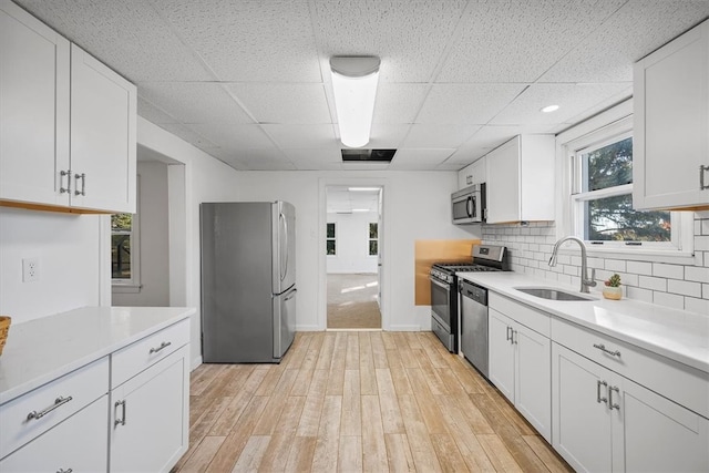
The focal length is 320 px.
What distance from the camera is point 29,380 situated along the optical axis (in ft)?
3.05

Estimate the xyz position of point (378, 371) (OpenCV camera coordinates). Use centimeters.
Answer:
(23, 131, 306)

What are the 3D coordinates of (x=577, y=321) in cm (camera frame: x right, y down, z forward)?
(115, 44, 163)

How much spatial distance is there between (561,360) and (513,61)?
1656 millimetres

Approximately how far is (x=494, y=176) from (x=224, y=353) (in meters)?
3.38

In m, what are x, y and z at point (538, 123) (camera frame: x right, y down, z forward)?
(1.49, -0.91, 2.54)

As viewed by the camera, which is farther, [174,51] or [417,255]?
[417,255]

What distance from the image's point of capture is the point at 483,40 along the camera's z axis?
57.1 inches

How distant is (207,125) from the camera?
2.59m

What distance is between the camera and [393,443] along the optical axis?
200 cm

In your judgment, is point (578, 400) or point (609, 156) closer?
point (578, 400)

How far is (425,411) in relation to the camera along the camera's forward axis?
92.8 inches

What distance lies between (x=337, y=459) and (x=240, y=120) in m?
2.44

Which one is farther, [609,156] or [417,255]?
[417,255]

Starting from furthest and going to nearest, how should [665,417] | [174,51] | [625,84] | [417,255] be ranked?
[417,255] → [625,84] → [174,51] → [665,417]

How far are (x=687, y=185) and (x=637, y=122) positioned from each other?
44 cm

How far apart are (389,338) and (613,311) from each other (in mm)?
2654

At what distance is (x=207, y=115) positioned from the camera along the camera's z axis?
2373 mm

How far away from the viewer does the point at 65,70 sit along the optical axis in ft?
4.66

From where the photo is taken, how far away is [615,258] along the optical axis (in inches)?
86.2

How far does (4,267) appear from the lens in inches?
57.1

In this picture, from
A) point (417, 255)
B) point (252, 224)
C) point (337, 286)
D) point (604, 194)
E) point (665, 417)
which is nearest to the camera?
point (665, 417)

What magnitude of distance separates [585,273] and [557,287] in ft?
1.09
